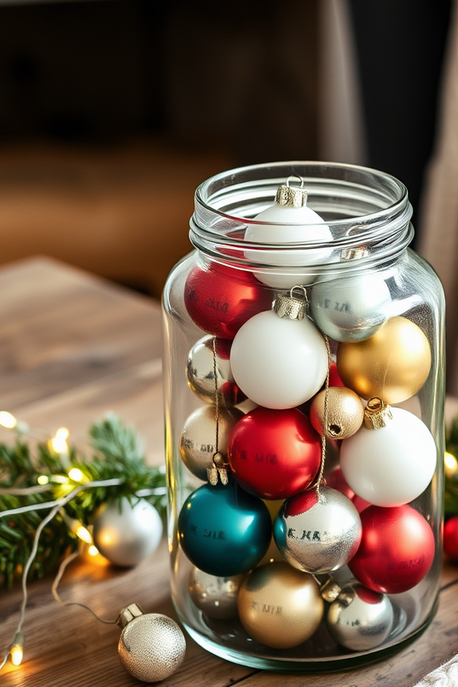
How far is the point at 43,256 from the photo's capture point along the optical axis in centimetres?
181

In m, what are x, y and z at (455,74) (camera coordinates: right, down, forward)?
(0.24, -0.28, 1.06)

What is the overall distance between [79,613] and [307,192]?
27 centimetres

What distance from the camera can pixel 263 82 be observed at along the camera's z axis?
7.08 feet

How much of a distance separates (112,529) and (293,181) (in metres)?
0.23

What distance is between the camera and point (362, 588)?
52 centimetres

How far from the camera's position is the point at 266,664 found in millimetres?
526

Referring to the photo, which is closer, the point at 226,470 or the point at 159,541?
the point at 226,470

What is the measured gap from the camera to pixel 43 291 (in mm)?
1002

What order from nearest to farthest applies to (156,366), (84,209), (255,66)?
(156,366) → (84,209) → (255,66)

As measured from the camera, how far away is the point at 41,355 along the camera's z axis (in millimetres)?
882

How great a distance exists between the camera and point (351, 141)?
1.89 metres

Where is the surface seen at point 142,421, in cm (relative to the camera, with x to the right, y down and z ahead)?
(-6, 6, 77)

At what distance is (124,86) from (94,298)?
4.82 ft

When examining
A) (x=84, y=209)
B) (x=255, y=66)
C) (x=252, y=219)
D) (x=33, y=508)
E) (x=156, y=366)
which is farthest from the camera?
(x=255, y=66)

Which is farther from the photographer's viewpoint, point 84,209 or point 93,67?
point 93,67

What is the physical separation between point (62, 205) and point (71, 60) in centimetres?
65

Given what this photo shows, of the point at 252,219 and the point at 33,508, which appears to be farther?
the point at 33,508

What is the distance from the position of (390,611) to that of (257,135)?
70.5 inches

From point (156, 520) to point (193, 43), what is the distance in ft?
5.88

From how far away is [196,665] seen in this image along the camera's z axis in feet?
1.78

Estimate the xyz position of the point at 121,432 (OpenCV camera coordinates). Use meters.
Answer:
(-0.07, 0.06, 0.69)

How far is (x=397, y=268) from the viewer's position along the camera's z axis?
0.51 metres
